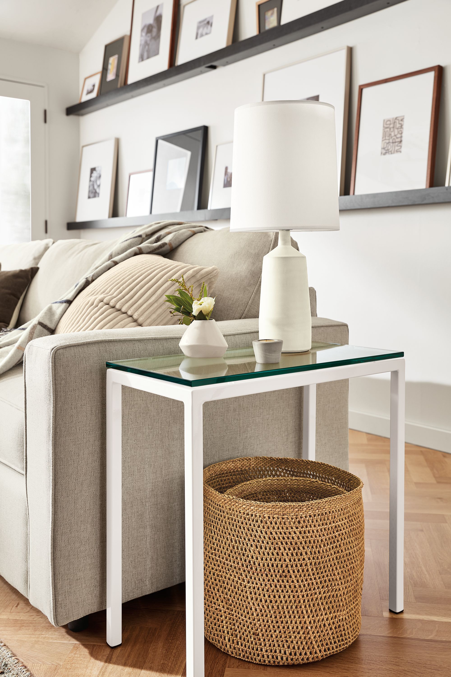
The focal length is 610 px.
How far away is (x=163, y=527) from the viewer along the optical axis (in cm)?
137

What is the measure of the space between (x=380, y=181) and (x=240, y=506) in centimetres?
207

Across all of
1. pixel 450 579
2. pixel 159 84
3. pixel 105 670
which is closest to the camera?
pixel 105 670

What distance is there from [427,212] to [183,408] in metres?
1.77

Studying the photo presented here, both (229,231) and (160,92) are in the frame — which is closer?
(229,231)

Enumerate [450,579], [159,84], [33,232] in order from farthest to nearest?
[33,232] → [159,84] → [450,579]

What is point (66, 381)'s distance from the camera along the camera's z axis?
47.4 inches

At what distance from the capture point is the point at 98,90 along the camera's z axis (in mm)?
4828

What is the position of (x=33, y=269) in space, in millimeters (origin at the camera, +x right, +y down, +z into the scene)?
(-860, -308, 2750)

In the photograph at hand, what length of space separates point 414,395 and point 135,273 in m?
1.61

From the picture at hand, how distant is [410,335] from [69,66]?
12.7 ft

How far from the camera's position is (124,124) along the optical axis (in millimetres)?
4625

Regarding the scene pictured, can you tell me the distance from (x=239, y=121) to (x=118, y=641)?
116 cm

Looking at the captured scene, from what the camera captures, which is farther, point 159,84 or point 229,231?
point 159,84

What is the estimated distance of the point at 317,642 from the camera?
1.22 meters

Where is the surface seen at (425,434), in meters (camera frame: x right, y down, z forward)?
(0.90, 0.43, 2.75)

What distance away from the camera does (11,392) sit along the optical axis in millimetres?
1483

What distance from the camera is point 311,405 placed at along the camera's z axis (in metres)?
1.63

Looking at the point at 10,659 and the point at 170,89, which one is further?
the point at 170,89

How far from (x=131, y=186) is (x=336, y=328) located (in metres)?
3.18

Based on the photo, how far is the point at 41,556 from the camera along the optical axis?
49.0 inches

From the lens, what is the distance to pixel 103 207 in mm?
4801

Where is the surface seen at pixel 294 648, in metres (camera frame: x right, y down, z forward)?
(0.14, 0.61, 1.21)
